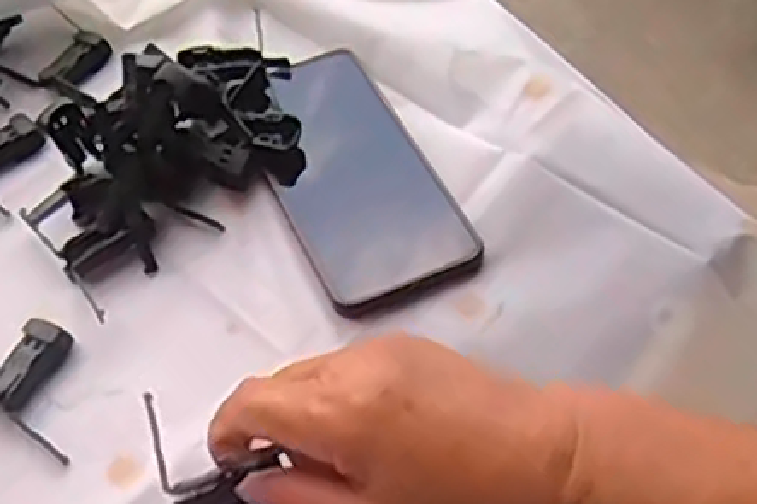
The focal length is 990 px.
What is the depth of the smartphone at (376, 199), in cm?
50.8
